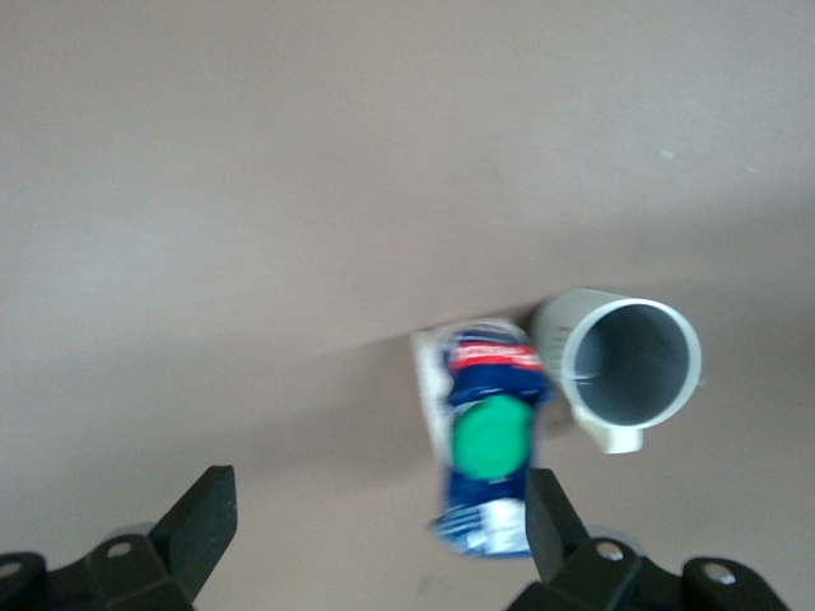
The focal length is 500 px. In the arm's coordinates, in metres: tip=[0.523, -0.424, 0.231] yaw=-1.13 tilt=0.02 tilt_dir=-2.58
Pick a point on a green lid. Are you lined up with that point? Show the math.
Green lid: pixel (489, 451)
Where the gripper would land: (398, 358)
Gap right in the picture ≈ 0.043 m
Gap up in the picture ≈ -0.002 m
Picture right, in the arm's axes = (cos(yaw), sin(yaw)) = (cos(-1.13), sin(-1.13)) = (0.427, -0.904)
Picture up, in the arm's axes = (-sin(yaw), cos(yaw)) = (0.904, 0.427)
Move = gap right · picture right + gap up · picture up = 0.043 · (0.427, -0.904) + (-0.002) · (0.904, 0.427) = (0.017, -0.040) m
Goal = tip + move = (0.523, -0.424) + (0.017, -0.040) = (0.540, -0.464) m
Length of the move = √(0.017² + (-0.040)²) = 0.043 m
Lined up (within 0.02 m)? 0.043 ≥ 0.02, so no
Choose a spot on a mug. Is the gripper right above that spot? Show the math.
Mug: pixel (620, 367)
Where the gripper would land: (398, 358)
Gap right in the picture ≈ 0.172 m
Gap up in the picture ≈ -0.007 m
Picture right, in the arm's axes = (cos(yaw), sin(yaw)) = (cos(-1.13), sin(-1.13)) = (0.427, -0.904)
Picture up, in the arm's axes = (-sin(yaw), cos(yaw)) = (0.904, 0.427)
Move = gap right · picture right + gap up · picture up = 0.172 · (0.427, -0.904) + (-0.007) · (0.904, 0.427) = (0.067, -0.158) m
Goal = tip + move = (0.523, -0.424) + (0.067, -0.158) = (0.590, -0.582) m
Length of the move = √(0.067² + (-0.158)²) = 0.172 m
Lined up (within 0.02 m)? 0.172 ≥ 0.02, so no
